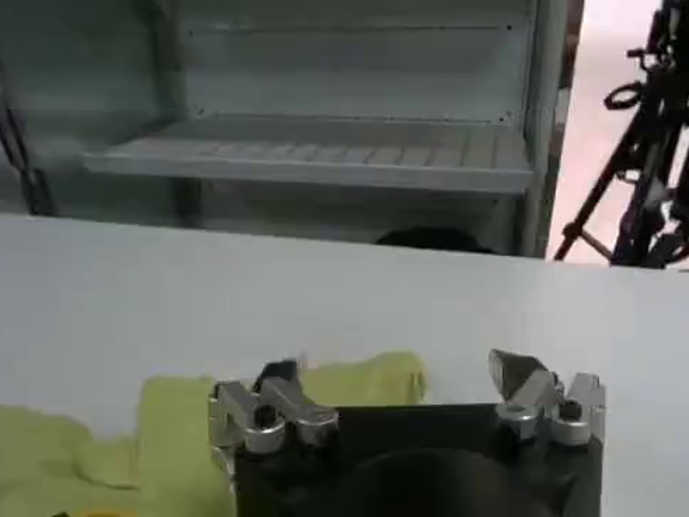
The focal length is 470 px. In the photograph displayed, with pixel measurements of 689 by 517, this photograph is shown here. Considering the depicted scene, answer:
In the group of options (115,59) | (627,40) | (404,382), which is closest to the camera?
(404,382)

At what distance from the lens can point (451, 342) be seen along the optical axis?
27.9 centimetres

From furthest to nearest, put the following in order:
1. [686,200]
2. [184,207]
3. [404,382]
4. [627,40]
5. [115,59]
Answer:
[184,207] > [115,59] > [627,40] > [686,200] > [404,382]

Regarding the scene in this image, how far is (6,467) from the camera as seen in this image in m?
0.225

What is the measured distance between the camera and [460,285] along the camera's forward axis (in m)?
0.337

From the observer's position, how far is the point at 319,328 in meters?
0.304

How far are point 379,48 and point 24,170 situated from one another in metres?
0.772

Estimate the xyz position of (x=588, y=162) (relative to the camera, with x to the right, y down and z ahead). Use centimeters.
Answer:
(57.9, -22.8, 105.1)

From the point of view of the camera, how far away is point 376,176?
845 mm

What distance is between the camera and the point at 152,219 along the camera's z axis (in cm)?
124.6

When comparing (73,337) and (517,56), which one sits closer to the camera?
(73,337)

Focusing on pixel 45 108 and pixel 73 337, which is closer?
pixel 73 337

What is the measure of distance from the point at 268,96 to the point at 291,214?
308mm

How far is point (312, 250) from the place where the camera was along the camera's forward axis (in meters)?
0.408

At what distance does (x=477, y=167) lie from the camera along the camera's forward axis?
797 mm

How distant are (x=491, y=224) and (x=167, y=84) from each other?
0.912 metres

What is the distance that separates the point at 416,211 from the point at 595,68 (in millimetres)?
518

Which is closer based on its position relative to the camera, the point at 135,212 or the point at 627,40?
the point at 627,40

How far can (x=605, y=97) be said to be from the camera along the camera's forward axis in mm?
976

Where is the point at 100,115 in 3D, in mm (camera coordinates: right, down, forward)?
(-532, -311, 1076)

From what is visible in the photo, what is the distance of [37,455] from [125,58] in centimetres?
111.5

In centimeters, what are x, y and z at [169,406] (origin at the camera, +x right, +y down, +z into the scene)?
(-9.1, 7.7, 24.9)

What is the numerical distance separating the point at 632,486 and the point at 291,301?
230 mm
